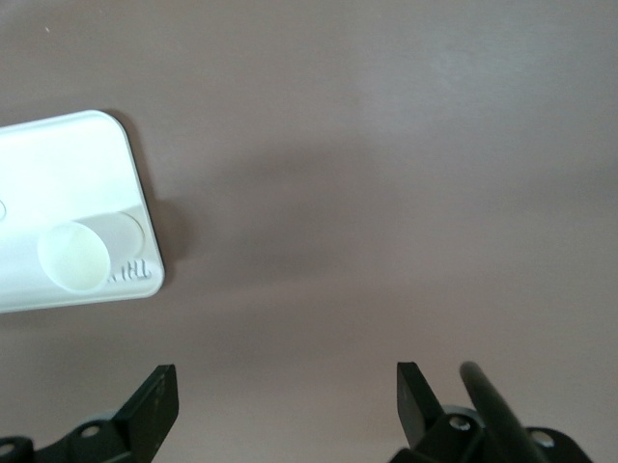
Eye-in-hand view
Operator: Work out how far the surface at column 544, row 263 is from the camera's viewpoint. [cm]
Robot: 39.9 centimeters
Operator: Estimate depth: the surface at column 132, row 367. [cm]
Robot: 50.0 centimeters
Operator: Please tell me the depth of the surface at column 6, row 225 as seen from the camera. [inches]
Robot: 17.8 inches
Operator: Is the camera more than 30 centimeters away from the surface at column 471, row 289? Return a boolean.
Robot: true
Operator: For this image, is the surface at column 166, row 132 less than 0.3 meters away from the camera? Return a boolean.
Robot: false
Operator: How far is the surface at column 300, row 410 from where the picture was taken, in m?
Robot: 0.487 meters
